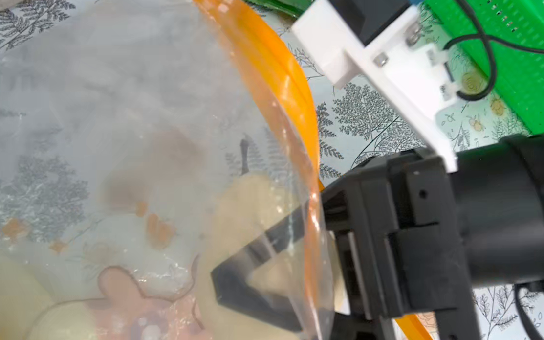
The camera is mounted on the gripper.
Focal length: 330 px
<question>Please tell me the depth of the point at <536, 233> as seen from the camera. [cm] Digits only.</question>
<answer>11.0</answer>
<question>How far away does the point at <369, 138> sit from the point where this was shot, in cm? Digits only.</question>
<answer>30.6</answer>
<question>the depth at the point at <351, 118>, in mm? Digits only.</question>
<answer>309</answer>
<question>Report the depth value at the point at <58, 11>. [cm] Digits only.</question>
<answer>28.7</answer>
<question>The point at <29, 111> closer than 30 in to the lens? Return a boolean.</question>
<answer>True</answer>
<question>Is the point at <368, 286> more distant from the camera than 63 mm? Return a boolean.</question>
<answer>True</answer>
